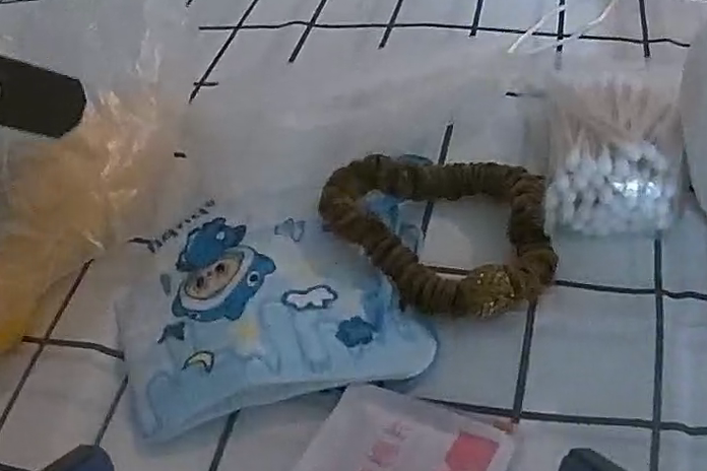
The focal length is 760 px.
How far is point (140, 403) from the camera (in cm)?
21.6
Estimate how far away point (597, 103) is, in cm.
25.1
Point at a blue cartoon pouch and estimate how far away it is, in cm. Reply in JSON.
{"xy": [251, 309], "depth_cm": 22.4}
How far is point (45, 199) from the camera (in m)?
0.253
